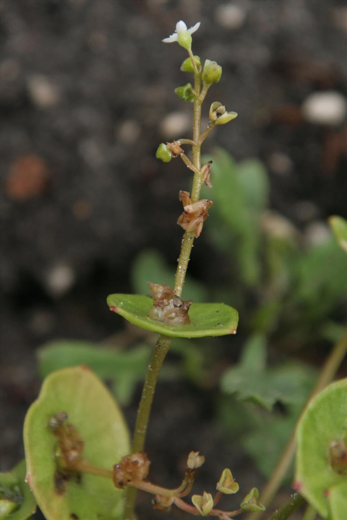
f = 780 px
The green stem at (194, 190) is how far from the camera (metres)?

0.12 metres or so.

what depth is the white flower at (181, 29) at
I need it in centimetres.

About 12 centimetres.

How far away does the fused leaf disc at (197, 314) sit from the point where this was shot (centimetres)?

The fused leaf disc at (197, 314) sits about 13 centimetres away.

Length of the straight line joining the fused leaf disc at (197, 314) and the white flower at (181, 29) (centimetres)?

Roughly 4 centimetres in a straight line.

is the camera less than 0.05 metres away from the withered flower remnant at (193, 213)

no

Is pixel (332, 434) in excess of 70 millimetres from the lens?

yes

